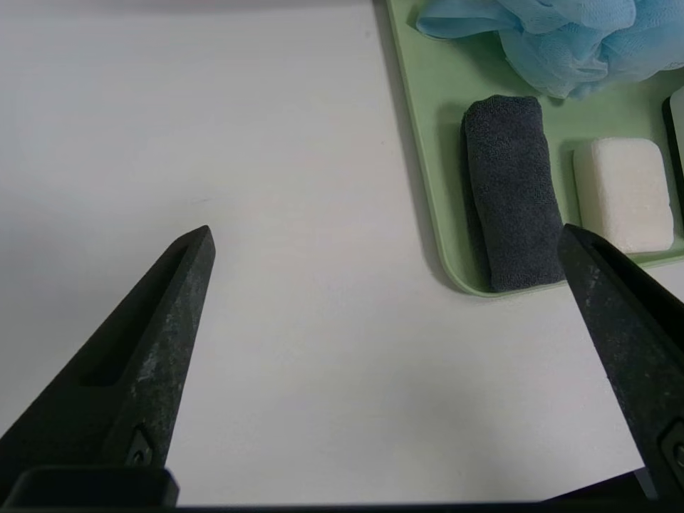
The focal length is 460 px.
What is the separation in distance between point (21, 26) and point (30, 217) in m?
0.121

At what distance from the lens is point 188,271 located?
0.104m

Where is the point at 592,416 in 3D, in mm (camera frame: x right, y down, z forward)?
(180, 115, 327)

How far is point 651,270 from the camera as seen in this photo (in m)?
0.353

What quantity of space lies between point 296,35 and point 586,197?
9.41 inches

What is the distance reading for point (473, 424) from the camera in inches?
12.11

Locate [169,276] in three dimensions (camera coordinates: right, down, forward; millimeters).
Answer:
(-38, 4, 102)

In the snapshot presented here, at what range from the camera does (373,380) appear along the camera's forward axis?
297mm

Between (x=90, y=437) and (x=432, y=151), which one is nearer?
(x=90, y=437)

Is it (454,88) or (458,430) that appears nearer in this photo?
(458,430)

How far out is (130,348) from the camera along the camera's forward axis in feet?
0.273

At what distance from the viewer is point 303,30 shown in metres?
0.319

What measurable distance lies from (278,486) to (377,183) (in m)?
0.203

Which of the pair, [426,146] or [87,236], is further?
[426,146]

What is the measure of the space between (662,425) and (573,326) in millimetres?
275

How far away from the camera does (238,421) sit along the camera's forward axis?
0.278 m

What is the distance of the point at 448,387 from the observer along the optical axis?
30.7 centimetres

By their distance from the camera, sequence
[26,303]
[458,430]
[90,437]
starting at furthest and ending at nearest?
1. [458,430]
2. [26,303]
3. [90,437]

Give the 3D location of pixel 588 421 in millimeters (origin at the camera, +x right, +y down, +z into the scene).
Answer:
(176, 118, 325)

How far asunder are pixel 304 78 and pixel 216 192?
101mm

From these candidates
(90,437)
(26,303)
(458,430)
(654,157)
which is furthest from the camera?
(654,157)

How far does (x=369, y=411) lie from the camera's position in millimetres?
295

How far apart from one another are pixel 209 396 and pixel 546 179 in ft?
0.818
